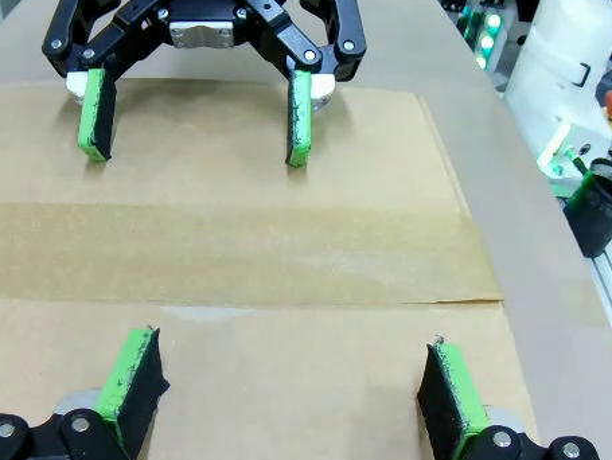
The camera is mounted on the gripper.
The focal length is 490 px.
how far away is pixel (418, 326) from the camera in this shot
approx. 17.5 cm
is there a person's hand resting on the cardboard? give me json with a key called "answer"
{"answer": "no"}
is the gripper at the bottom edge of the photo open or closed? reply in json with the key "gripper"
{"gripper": "open"}
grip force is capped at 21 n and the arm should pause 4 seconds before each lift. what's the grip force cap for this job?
the grip force is capped at 21 n.
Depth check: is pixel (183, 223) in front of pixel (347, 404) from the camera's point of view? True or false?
false
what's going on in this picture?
two black robot grippers with green-and-black fingertips face each other over a flat brown cardboard surface with a wide band of tape across it.
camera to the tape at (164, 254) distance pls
approx. 18.3 cm
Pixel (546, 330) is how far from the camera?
approx. 30.4 cm
